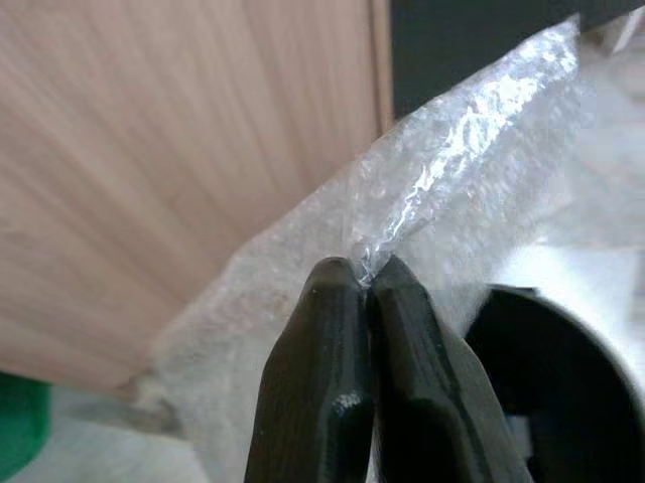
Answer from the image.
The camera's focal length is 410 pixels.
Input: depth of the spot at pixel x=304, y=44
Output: 377 mm
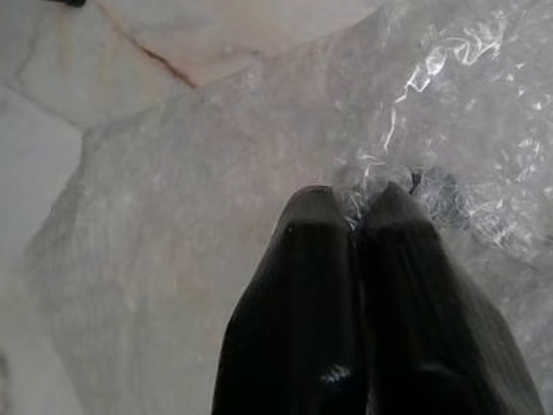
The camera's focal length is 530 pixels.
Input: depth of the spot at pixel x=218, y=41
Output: 714 mm
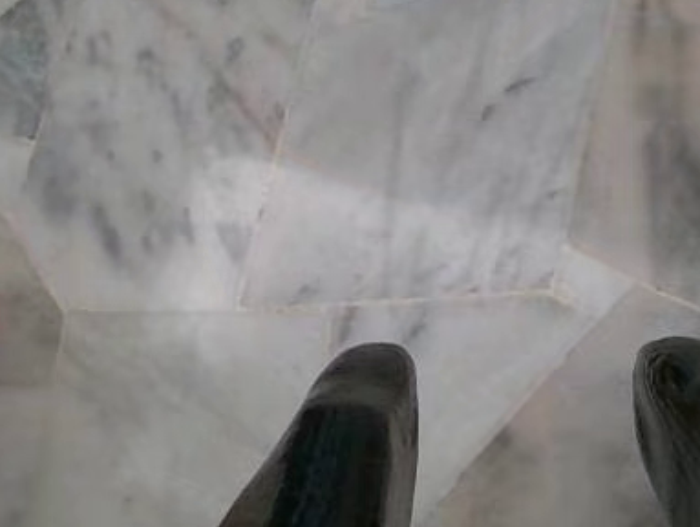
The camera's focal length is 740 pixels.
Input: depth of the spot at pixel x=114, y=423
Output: 819 mm
